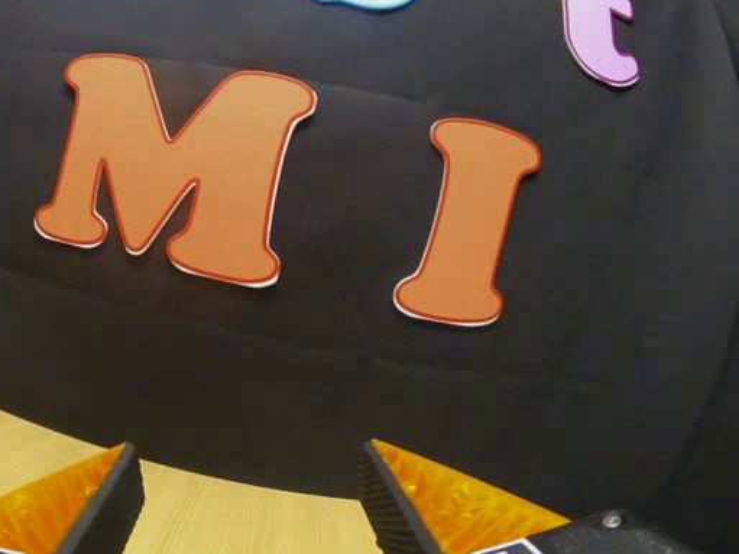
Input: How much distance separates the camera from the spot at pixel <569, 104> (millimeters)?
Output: 624
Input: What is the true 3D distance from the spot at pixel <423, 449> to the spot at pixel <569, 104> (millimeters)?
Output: 621
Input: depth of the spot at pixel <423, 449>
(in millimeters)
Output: 671
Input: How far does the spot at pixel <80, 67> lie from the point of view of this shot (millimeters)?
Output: 518
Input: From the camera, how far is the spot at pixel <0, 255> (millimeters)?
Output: 539
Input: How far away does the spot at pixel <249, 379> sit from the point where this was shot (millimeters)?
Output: 619
